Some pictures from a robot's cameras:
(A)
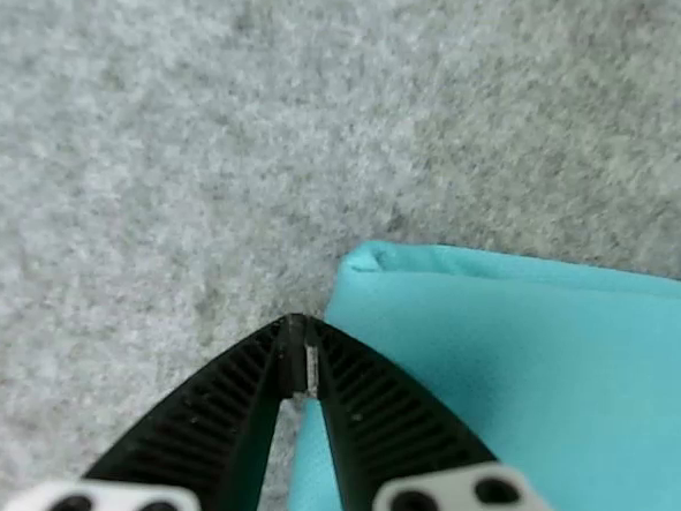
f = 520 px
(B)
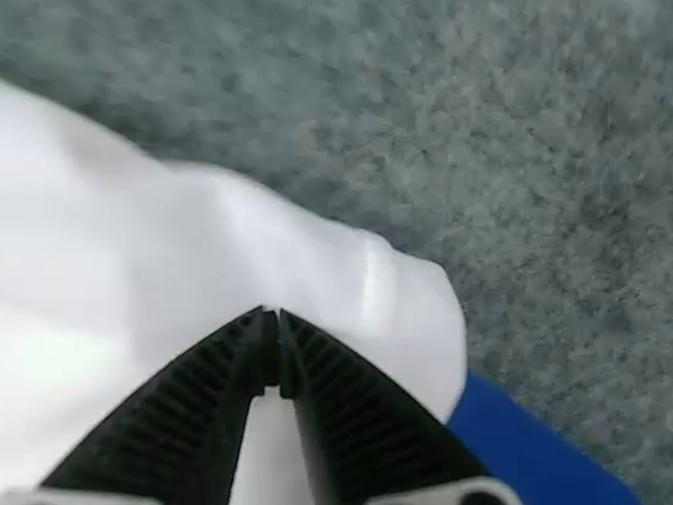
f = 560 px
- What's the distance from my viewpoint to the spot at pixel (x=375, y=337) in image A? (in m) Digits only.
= 0.121
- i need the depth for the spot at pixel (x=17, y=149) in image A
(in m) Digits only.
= 0.104
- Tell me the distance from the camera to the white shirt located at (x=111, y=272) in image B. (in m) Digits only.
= 0.122
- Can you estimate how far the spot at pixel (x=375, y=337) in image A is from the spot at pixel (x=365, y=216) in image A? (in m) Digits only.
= 0.028
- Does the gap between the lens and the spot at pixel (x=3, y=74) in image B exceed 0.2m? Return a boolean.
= False
